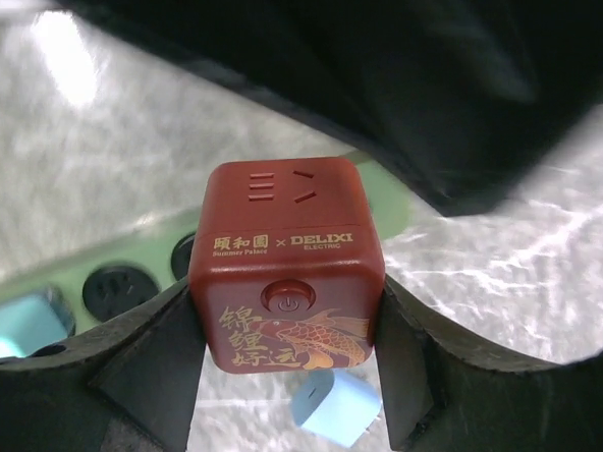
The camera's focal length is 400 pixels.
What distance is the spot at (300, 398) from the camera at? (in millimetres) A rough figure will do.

265

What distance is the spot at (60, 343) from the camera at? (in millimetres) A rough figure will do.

83

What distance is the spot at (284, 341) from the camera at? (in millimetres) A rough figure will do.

128

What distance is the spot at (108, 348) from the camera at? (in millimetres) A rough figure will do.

78

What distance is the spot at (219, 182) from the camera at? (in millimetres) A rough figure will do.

138

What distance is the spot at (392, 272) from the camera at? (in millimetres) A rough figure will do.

260

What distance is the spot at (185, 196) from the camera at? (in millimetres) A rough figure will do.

218

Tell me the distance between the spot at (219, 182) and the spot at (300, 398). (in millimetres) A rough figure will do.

184

